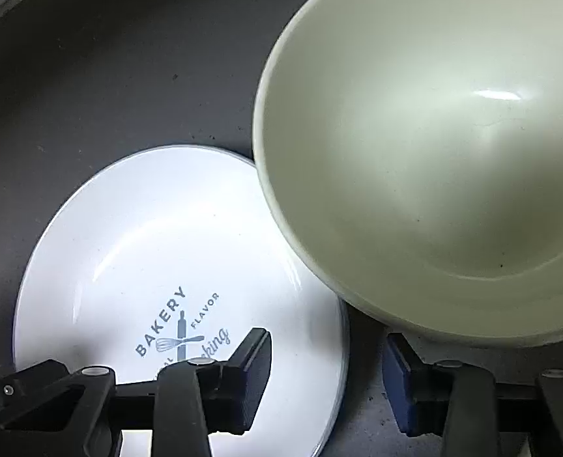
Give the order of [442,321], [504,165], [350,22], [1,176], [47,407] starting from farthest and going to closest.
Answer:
[1,176]
[504,165]
[350,22]
[442,321]
[47,407]

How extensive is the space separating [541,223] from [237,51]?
190mm

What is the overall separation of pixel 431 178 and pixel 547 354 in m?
0.092

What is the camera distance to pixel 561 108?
17.8 cm

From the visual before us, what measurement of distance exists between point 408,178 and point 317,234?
0.077m

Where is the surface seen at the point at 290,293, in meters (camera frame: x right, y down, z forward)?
(0.004, 0.027, 0.198)

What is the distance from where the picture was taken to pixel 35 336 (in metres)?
0.223

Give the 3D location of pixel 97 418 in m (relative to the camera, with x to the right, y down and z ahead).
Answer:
(-0.032, 0.032, 0.074)

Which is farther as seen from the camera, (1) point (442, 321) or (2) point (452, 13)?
(2) point (452, 13)

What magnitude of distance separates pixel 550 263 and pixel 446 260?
0.044m

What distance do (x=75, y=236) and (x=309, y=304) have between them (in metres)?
0.126

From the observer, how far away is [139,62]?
0.963 ft

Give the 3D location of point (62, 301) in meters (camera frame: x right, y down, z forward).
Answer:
(-0.113, 0.037, 0.230)

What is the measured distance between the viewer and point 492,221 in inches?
7.73

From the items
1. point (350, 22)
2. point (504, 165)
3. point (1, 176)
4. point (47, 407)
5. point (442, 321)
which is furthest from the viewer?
point (1, 176)

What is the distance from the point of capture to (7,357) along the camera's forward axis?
26.6 centimetres

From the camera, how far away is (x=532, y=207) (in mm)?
189

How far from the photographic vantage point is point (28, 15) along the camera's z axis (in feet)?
1.034

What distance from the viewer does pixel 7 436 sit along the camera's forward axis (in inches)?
2.43

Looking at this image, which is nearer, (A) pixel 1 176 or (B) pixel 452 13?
(B) pixel 452 13

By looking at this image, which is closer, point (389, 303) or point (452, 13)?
point (389, 303)

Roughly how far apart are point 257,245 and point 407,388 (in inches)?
4.83

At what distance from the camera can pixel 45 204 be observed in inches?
11.28
